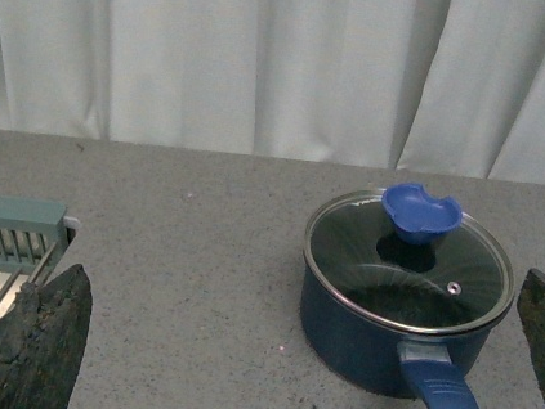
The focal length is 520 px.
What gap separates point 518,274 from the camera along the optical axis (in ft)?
1.828

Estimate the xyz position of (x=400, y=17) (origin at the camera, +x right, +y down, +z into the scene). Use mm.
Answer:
(145, -214, 585)

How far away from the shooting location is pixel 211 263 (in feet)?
1.728

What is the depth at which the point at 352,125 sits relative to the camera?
674 millimetres

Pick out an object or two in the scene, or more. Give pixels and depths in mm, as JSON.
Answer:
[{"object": "pot", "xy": [370, 329], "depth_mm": 376}]

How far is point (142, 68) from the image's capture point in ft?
2.155

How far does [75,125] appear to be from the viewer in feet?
2.323

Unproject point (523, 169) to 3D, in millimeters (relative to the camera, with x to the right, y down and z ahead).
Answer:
(336, -48, 698)

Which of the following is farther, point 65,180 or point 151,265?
point 65,180

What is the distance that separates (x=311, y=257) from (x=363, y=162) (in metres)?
0.327

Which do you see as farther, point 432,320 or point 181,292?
point 181,292

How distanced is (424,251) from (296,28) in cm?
33.1

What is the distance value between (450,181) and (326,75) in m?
0.222

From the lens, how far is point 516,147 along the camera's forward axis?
67.7 centimetres

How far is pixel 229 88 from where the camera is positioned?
658 millimetres

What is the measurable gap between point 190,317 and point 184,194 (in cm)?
19.9

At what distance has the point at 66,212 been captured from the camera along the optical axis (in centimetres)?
58.0

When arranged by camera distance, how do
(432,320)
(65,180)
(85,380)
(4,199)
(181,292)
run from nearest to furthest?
(432,320), (85,380), (181,292), (4,199), (65,180)
